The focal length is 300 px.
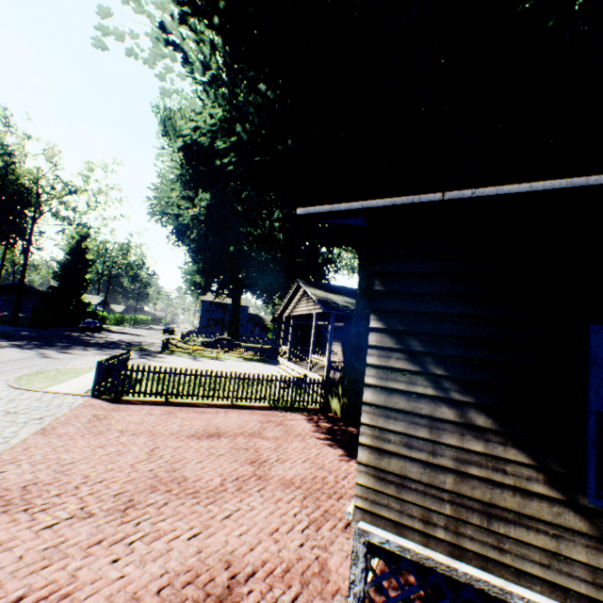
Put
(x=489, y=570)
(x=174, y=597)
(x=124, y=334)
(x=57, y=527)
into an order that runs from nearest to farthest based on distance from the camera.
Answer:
(x=489, y=570) → (x=174, y=597) → (x=57, y=527) → (x=124, y=334)

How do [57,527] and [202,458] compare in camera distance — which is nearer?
[57,527]

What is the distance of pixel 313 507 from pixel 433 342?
4.18 meters

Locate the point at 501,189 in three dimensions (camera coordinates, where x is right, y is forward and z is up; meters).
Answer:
(1.50, 2.26, 0.84)

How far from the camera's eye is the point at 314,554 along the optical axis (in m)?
4.39

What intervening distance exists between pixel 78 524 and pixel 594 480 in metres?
6.36

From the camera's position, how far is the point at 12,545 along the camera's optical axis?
12.9ft

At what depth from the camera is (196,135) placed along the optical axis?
32.9 feet

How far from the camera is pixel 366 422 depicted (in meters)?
3.66

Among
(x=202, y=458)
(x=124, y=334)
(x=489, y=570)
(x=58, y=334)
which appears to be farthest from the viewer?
(x=124, y=334)

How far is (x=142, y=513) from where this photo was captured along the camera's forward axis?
484 cm

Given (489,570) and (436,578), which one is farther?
(436,578)

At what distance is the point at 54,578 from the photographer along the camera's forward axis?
3.52m

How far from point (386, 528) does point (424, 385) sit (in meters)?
1.65

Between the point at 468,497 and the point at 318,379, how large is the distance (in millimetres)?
10576

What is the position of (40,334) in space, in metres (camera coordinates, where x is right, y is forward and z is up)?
(-26.19, 30.20, -3.35)

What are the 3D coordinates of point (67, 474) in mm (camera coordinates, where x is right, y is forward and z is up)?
(-4441, 5719, -3279)

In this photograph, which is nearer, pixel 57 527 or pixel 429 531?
pixel 429 531

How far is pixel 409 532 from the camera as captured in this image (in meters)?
3.28

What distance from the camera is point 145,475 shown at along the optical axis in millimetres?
6020

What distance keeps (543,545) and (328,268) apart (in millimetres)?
44217

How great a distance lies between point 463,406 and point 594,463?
1.07 meters

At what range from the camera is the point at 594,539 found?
8.58ft
